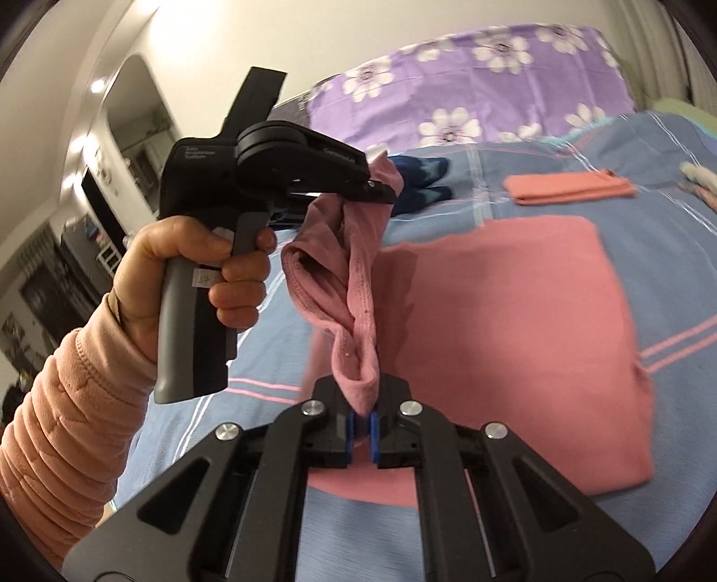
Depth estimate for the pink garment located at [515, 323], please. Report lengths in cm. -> ~18.7 centimeters
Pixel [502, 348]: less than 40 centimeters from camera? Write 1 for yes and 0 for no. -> 1
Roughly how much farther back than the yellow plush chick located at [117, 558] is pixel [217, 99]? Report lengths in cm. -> not in the image
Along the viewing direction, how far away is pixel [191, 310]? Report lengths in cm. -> ~12.6 centimeters
